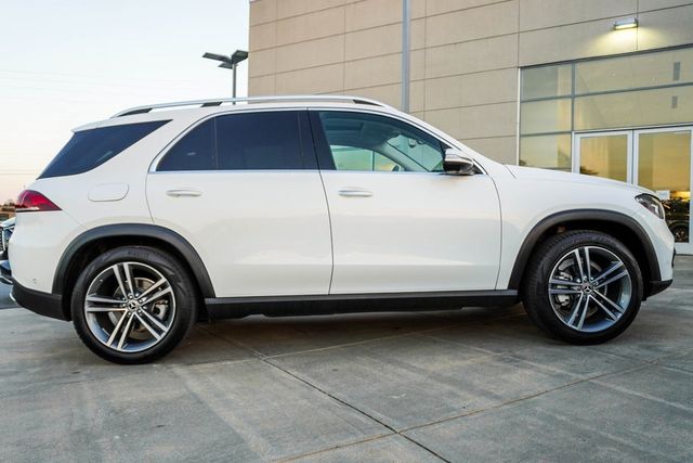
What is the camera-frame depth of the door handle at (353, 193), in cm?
349.9
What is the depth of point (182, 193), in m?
3.404
